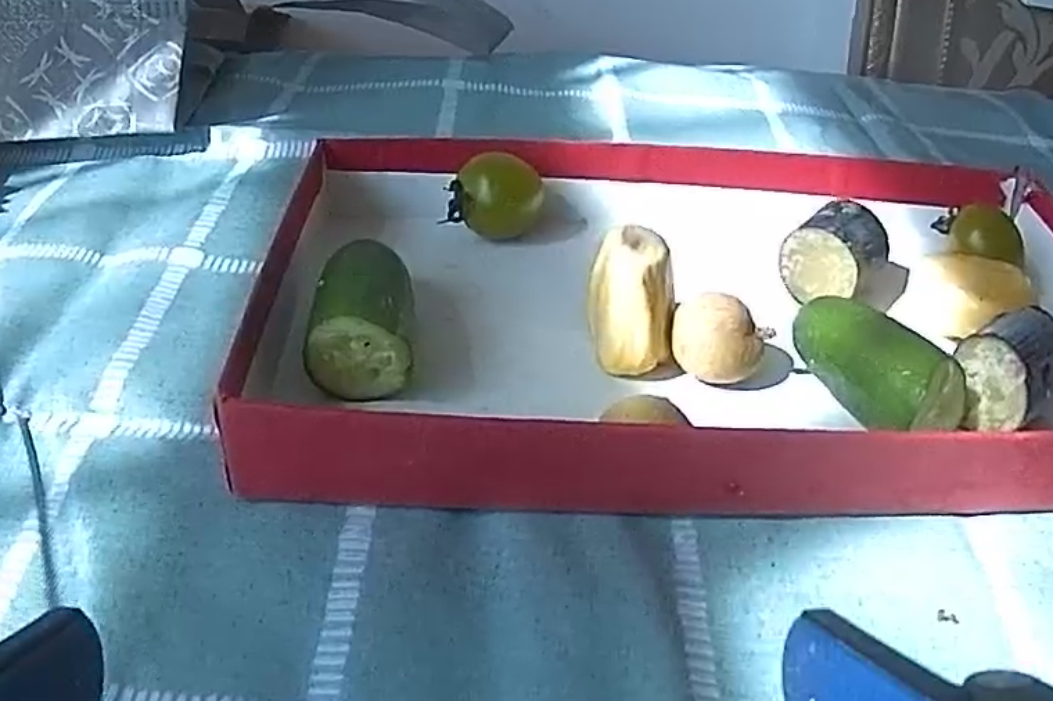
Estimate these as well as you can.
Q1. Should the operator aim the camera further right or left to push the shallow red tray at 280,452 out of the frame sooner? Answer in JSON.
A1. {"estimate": "right"}

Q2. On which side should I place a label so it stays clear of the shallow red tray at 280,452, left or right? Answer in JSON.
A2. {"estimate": "right"}

